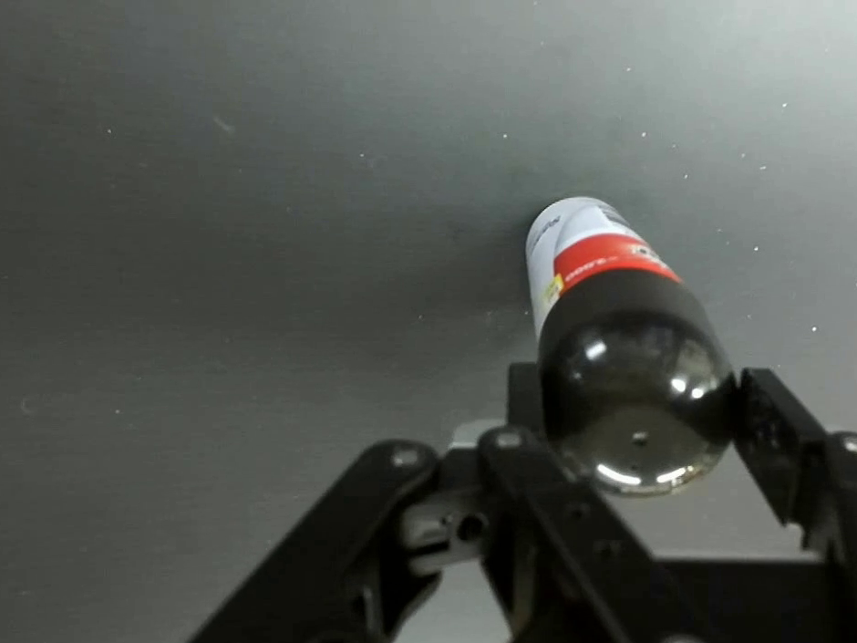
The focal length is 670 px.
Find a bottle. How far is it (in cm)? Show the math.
Location: (638, 381)
Edges: (539, 354), (713, 334)
Size in pixels = sqrt((713 - 539)**2 + (354 - 334)**2) = 175 px
Actual size ~ 4.4 cm
Depth = focal length * actual size / size in pixels = 670 * 4.4 / 175 = 16.8 cm
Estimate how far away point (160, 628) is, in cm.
41.0
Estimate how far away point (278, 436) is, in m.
0.37
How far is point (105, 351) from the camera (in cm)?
34.6
